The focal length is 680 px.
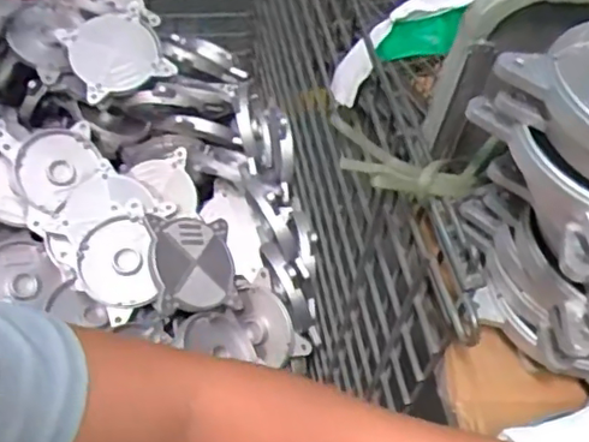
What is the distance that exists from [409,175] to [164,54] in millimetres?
688

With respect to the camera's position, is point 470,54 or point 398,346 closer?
point 470,54

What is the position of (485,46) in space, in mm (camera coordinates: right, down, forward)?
(142, -130, 504)

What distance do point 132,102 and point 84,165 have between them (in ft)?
0.411

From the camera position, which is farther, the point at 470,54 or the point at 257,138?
the point at 257,138

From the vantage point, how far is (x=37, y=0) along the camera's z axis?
1.077 meters

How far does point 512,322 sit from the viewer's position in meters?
0.526

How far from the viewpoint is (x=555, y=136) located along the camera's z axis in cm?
43.0

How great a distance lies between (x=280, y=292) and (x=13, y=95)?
0.560 m

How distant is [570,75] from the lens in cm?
46.5

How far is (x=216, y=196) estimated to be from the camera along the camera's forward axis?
107.7cm

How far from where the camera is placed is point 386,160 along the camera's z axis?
0.527 meters

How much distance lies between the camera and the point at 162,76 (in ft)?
3.565

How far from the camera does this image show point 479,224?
0.542 metres

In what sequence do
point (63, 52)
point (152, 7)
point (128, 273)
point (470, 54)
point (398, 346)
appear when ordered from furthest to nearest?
point (152, 7) > point (63, 52) > point (128, 273) > point (398, 346) > point (470, 54)

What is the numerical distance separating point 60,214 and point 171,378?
2.305ft

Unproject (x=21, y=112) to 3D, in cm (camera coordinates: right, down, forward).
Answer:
(-46.5, -18.5, 115.5)

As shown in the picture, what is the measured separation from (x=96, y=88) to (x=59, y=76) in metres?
0.073

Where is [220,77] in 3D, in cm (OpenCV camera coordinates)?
(-12.8, -25.0, 117.8)

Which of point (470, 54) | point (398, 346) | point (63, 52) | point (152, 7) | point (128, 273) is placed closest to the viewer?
point (470, 54)

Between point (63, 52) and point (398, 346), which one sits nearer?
point (398, 346)

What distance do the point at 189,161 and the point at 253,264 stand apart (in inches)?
7.16

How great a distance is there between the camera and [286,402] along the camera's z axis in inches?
15.47
